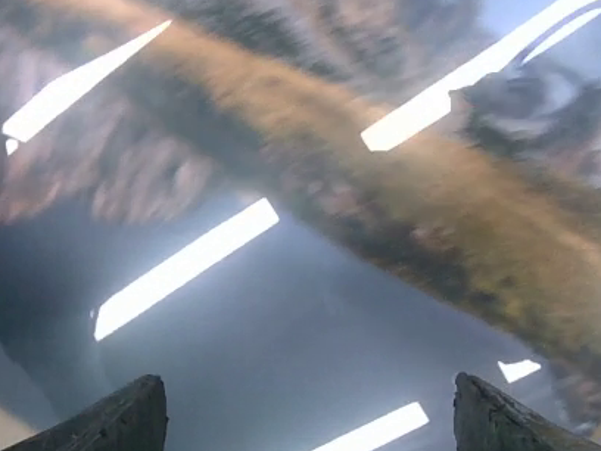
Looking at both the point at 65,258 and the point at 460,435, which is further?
the point at 65,258

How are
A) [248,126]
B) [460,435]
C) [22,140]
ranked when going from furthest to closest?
[22,140], [248,126], [460,435]

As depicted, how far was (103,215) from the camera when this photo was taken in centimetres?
23.3

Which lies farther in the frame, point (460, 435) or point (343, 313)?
point (343, 313)

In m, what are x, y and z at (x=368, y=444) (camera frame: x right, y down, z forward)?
(0.024, 0.077, 0.219)

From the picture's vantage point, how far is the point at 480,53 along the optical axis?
0.623ft

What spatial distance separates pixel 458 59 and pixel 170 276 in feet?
0.396

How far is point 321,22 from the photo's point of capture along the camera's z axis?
0.660 ft

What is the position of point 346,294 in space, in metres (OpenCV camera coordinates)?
(0.016, 0.023, 0.212)

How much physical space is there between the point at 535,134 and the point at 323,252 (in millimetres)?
75

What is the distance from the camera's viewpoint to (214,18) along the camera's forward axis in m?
0.210

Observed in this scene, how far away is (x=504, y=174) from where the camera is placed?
193 mm

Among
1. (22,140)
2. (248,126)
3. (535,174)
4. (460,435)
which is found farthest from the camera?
(22,140)

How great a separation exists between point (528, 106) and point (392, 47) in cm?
4.4

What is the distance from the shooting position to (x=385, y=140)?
20.1 cm

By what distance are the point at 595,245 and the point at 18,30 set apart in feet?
0.671

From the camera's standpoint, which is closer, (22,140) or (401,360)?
(401,360)

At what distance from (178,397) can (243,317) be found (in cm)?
4.3

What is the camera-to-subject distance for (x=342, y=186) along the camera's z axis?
8.15 inches

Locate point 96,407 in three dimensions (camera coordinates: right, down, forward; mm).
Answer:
(-38, 34, 119)

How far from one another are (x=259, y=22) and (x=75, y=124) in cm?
7.6

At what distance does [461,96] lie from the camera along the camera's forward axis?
19.3 cm

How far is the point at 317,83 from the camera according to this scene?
20.4 cm
